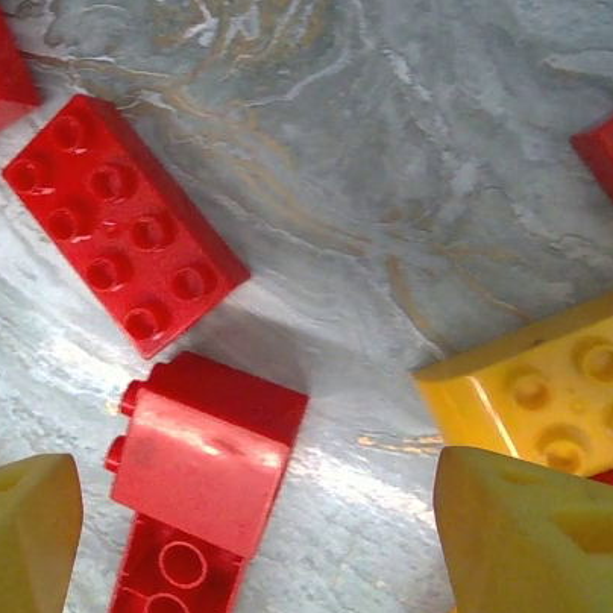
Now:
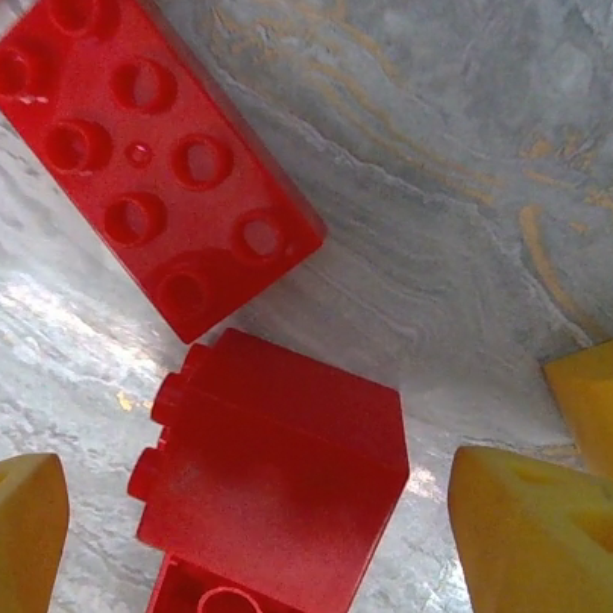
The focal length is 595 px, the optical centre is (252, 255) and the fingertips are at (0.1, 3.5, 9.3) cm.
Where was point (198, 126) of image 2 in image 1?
[149, 208]
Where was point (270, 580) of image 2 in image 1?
[203, 527]
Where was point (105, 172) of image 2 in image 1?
[88, 240]
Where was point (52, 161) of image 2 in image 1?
[53, 233]
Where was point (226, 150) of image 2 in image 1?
[168, 225]
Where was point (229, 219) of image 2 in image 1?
[172, 271]
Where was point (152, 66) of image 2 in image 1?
[118, 169]
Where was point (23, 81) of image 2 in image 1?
[34, 180]
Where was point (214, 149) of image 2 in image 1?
[159, 224]
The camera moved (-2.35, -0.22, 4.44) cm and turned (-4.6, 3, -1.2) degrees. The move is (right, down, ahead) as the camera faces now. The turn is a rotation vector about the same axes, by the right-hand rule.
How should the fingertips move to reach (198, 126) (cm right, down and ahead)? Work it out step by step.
In image 1: (149, 208)
Lens distortion: small
Corrected for the turn = (149, 208) rotated by (4.6, -3, 1.2) degrees = (117, 156)
Shift in x = 117 − 198 = -81 px
Pixels from centre = 117 − 252 = -135 px
Depth = (focal length × move right − pixels from centre × move ahead) / shift = (595 × (-2.35) − (-135) × 4.44) / (-81) = (-1398.25 − (-599.4)) / (-81) = -798.85 / (-81) = 9.9 cm
Right of the camera = (x − centre x) × depth / focal length = (198 − 252) × 9.9 / 595 = -0.9 cm
Down from the camera = (y − centre y) × depth / focal length = (126 − 255) × 9.9 / 595 = -2.1 cm
Offset = (right, down, depth) − fingertips = (-0.9, -2.1, 9.9) − (0.1, 3.5, 9.3) = (-1.0, -5.6, 0.6) cm
Between the fingers? no
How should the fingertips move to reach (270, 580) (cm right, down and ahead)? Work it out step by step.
In image 1: (203, 527)
Lens distortion: small
Corrected for the turn = (203, 527) rotated by (4.6, -3, 1.2) degrees = (169, 471)
Shift in y = 471 − 580 = -109 px
Pixels from centre = 471 − 255 = 216 px
Depth = (focal length × move down − pixels from centre × move ahead) / shift = (595 × (-0.22) − 216 × 4.44) / (-109) = (-130.9 − 959.04) / (-109) = -1089.94 / (-109) = 10.0 cm
Right of the camera = (x − centre x) × depth / focal length = (270 − 252) × 10.0 / 595 = 0.3 cm
Down from the camera = (y − centre y) × depth / focal length = (580 − 255) × 10.0 / 595 = 5.5 cm
Offset = (right, down, depth) − fingertips = (0.3, 5.5, 10.0) − (0.1, 3.5, 9.3) = (0.2, 2.0, 0.7) cm
Between the fingers? no
